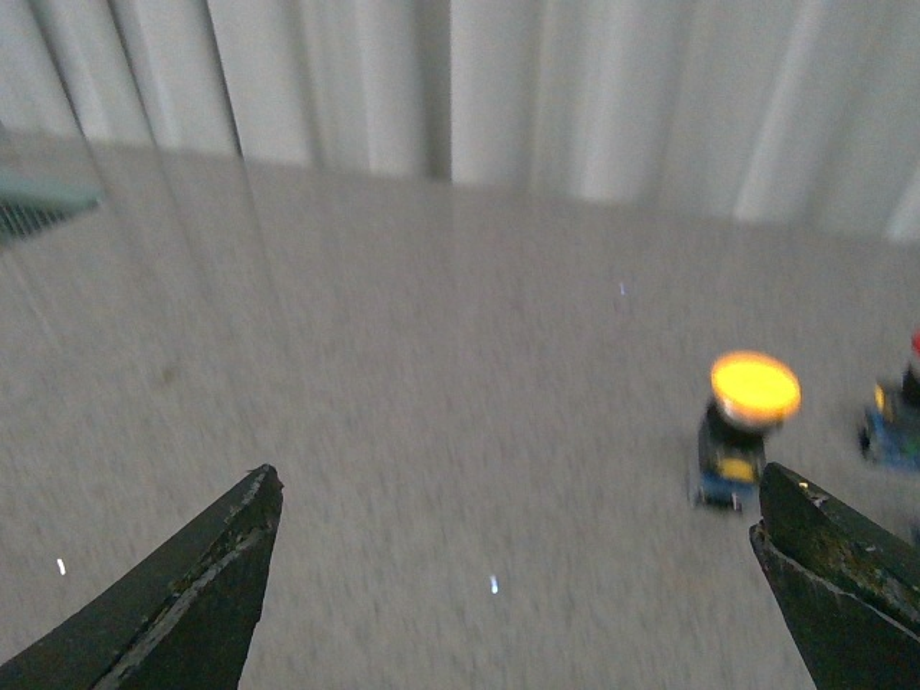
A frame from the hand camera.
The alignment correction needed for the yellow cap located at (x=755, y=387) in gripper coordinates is 124 millimeters right and 72 millimeters down.
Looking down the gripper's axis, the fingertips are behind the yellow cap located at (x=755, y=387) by 137 millimeters.
